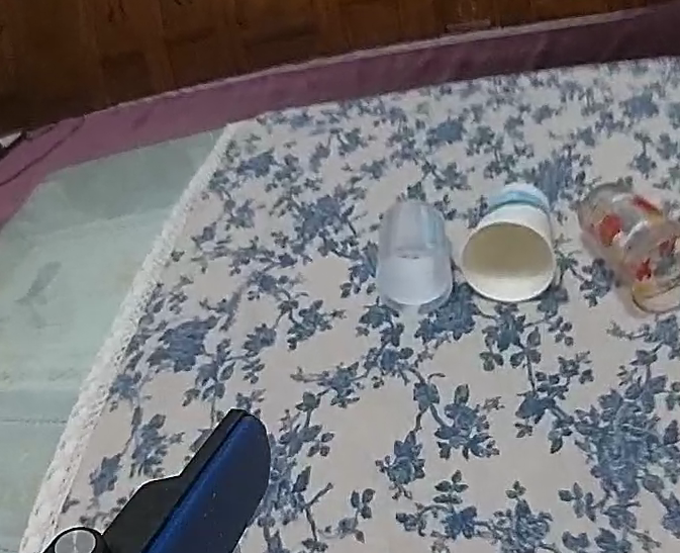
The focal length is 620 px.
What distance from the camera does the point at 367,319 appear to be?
1.609 feet

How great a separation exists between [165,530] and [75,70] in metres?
1.859

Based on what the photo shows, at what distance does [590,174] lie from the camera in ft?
1.849

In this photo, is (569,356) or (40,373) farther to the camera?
(40,373)

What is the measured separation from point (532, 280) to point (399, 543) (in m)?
0.220

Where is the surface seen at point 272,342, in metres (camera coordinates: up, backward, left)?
(-0.053, -0.502, 0.056)

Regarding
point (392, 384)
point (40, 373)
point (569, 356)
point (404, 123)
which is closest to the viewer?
point (569, 356)

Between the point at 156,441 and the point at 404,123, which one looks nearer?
the point at 156,441

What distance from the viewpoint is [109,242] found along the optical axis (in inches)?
28.82

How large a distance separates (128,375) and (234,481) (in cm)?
44.3

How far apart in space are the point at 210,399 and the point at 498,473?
0.746 feet

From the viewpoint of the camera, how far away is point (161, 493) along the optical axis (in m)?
0.094

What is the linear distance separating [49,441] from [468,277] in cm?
38.5

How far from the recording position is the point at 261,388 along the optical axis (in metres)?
0.460

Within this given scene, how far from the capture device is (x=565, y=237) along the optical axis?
19.67 inches

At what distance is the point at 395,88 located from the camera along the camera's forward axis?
1159mm

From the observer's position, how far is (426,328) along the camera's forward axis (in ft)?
1.519

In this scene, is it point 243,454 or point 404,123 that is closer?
point 243,454

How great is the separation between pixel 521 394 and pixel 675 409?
0.100 meters

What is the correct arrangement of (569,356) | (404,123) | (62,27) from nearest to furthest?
(569,356) → (404,123) → (62,27)

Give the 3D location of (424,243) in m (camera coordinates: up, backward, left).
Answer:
(0.025, -0.462, -0.064)

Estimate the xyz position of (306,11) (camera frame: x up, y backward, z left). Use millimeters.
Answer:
(641, -1439, 110)

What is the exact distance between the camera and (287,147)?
0.772m
